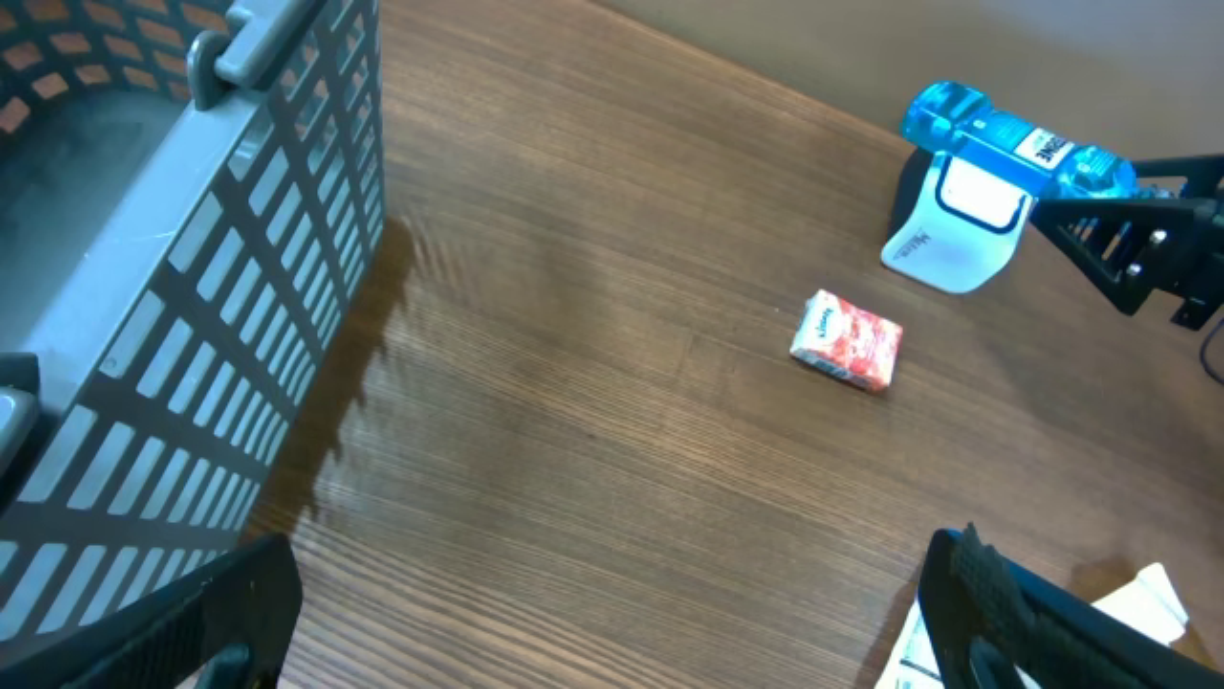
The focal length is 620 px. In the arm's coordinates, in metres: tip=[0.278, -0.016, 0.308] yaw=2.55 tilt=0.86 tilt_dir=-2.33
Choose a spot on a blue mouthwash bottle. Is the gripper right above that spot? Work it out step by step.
Blue mouthwash bottle: pixel (1056, 169)
Going straight down, the gripper lands at: (513, 587)
Error right in the image: about 0.300 m
Error up in the image: about 0.234 m
Image right, in the arm's axes = (cos(yaw), sin(yaw)) = (cos(2.55), sin(2.55)) = (-0.830, 0.558)
Image up, in the arm's axes = (-sin(yaw), cos(yaw)) = (-0.558, -0.830)
Move = error right * image right + error up * image up = 0.300 * (-0.830, 0.558) + 0.234 * (-0.558, -0.830) = (-0.380, -0.027) m
New position = tip + move = (0.278, -0.016) + (-0.380, -0.027) = (-0.102, -0.043) m
Length of the move = sqrt((-0.380)^2 + (-0.027)^2) = 0.381 m
Lined up (within 0.02 m)? 0.381 >= 0.02, so no
